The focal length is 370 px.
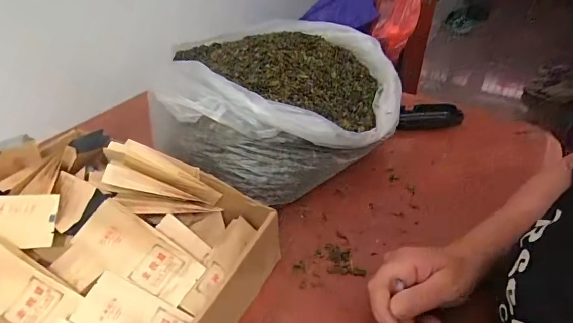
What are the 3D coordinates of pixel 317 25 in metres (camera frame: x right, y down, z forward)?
(0.052, -0.228, 0.615)

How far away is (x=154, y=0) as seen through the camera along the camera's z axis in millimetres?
631

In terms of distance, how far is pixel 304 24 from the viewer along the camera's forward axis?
0.625 meters

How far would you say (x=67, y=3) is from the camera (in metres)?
0.717

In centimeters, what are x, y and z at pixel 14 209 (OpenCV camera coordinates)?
(-25.9, 4.6, 35.0)

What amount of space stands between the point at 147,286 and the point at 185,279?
0.111 ft

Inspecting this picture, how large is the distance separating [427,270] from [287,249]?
160 mm

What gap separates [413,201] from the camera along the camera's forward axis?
48.9cm

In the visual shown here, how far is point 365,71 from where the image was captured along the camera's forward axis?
581mm

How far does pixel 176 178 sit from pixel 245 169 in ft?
0.290

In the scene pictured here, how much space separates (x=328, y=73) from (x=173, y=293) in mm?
368

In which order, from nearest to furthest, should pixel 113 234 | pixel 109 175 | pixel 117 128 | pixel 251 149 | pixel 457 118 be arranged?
1. pixel 113 234
2. pixel 109 175
3. pixel 251 149
4. pixel 457 118
5. pixel 117 128

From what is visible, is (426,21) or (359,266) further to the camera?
(426,21)

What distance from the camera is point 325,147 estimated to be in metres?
0.467

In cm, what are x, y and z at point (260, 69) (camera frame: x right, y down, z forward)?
(-3.5, -12.5, 49.7)

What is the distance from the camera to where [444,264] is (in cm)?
33.5

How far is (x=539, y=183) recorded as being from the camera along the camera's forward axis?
1.341 feet

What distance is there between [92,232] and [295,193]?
23.7 cm

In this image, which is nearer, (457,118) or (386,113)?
(386,113)

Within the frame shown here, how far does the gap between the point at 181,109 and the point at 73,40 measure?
1.685 feet

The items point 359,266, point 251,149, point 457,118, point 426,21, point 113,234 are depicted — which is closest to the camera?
point 113,234

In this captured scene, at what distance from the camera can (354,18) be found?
3.245ft

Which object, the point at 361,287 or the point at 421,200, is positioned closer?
the point at 361,287
